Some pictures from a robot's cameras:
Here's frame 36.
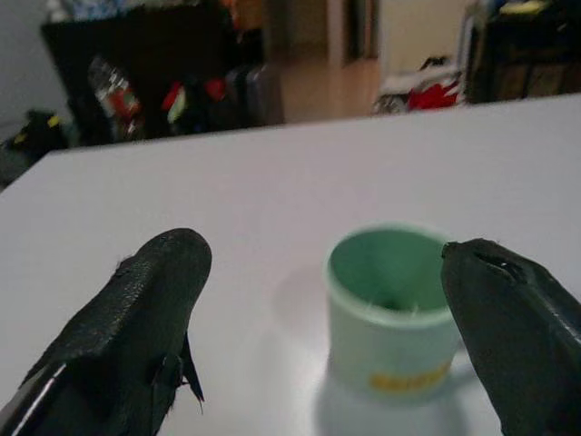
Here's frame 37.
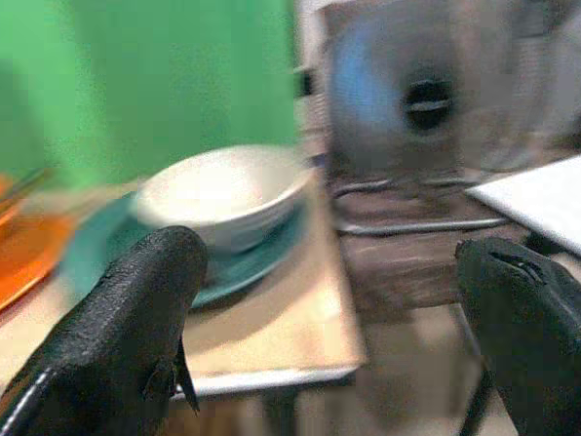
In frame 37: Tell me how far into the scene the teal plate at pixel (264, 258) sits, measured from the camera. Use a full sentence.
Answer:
Along the camera's viewing axis, the teal plate at pixel (264, 258) is 33.2 centimetres out.
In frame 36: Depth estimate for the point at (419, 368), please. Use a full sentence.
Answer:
The distance from the camera to the point at (419, 368) is 19.8 centimetres.
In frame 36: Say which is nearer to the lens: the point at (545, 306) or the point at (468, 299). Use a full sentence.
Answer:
The nearer to the camera, of the point at (545, 306) and the point at (468, 299), is the point at (545, 306).
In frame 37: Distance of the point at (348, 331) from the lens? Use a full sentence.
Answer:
Along the camera's viewing axis, the point at (348, 331) is 29.4 centimetres out.
